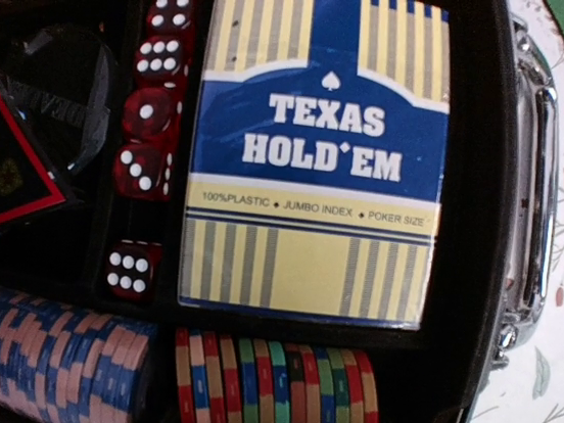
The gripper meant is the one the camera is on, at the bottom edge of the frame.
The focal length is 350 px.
Gripper vs the black case at pixel [430, 370] in the camera picture: move up or move down to point straight at it? up
If I'm looking through this camera, how far away is the black case at pixel [430, 370], in centimetres? 8.4 cm
Is the gripper currently to the right of the black case at pixel [430, 370], so that it must move left? no
